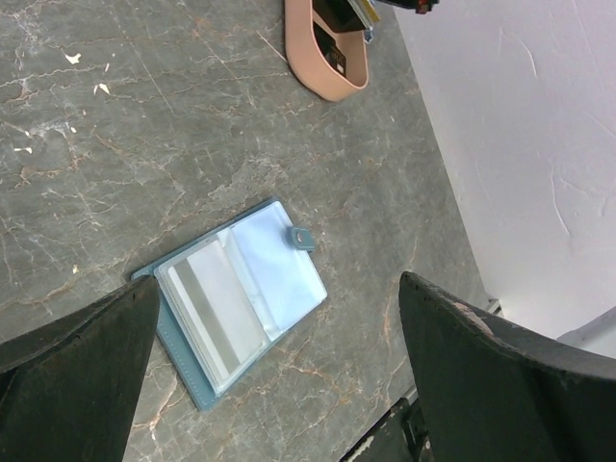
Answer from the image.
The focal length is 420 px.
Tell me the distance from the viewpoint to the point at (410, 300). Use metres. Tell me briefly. Along the camera's viewing axis, the point at (410, 300) is 0.137 metres out.
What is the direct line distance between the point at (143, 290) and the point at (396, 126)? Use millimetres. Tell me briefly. Straight-line distance, the point at (143, 290) to the point at (396, 126): 553 millimetres.
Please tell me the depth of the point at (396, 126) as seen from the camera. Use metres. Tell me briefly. The point at (396, 126) has a depth from the camera of 0.621 metres.
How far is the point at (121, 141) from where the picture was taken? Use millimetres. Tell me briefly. The depth of the point at (121, 141) is 277 millimetres.
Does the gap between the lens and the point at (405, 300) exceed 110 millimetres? yes
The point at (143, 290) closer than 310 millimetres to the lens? yes
